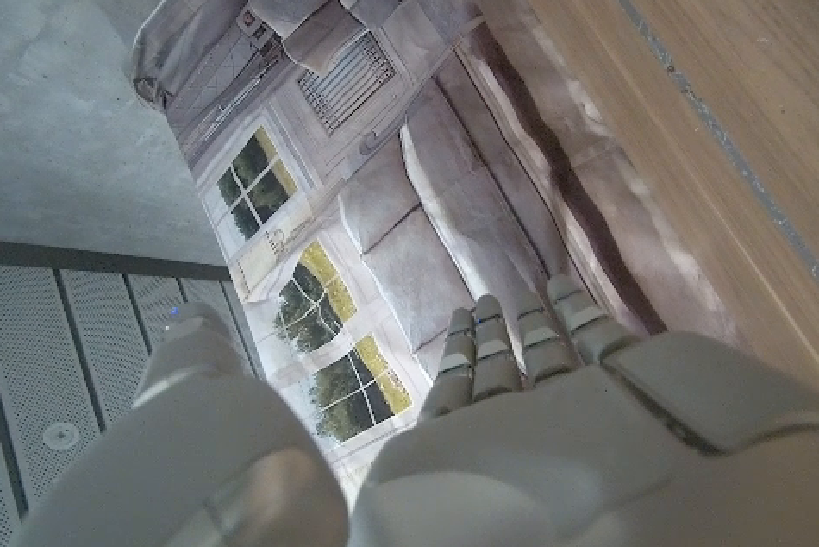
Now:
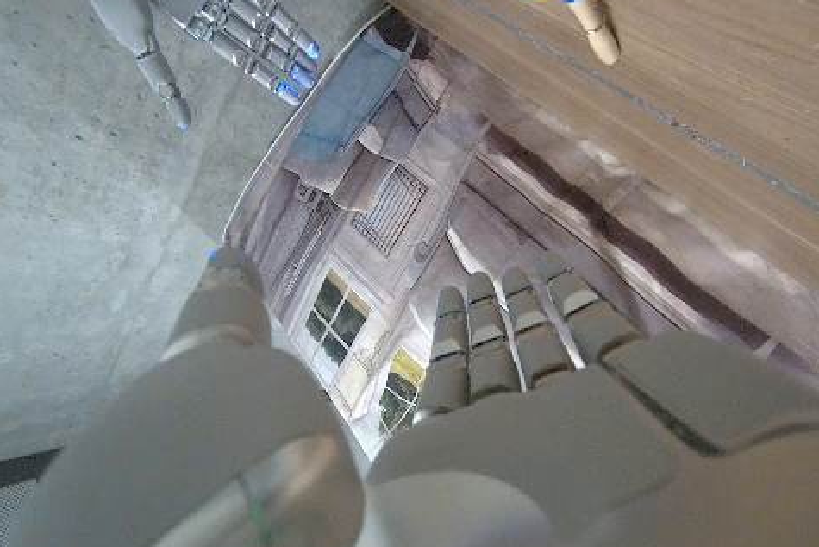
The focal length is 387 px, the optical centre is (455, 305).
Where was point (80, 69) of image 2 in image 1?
out of view
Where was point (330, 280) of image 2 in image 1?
[257, 139]
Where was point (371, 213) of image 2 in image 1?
[324, 77]
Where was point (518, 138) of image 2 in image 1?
[506, 49]
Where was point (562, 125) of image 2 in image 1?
[558, 54]
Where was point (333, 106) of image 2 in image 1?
out of view
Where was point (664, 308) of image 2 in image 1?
[592, 284]
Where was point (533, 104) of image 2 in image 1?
[534, 16]
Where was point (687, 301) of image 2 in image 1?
[616, 285]
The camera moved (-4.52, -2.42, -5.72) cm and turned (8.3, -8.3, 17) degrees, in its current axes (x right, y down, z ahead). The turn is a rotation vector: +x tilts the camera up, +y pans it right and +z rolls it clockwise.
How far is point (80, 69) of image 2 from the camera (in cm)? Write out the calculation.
In image 1: out of view, so can't triangulate
Depth ~ 72.0 cm
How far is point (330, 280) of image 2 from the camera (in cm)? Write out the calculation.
In image 1: (257, 139)
Lens distortion: small, but non-square pixels can throw off triangulation
Depth ~ 102.1 cm
